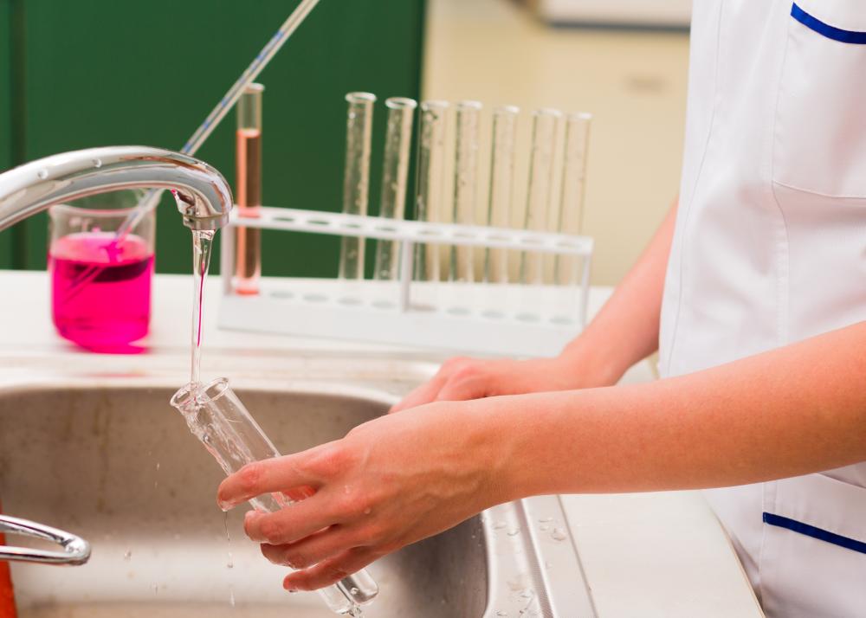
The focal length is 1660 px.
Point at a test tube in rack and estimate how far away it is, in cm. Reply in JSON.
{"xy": [248, 189], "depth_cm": 119.5}
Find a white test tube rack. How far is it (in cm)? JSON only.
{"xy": [401, 294], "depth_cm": 119.5}
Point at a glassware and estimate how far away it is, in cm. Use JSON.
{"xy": [247, 448], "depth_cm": 91.1}
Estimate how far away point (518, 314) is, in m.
1.207
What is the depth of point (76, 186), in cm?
80.1
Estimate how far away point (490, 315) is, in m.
1.207
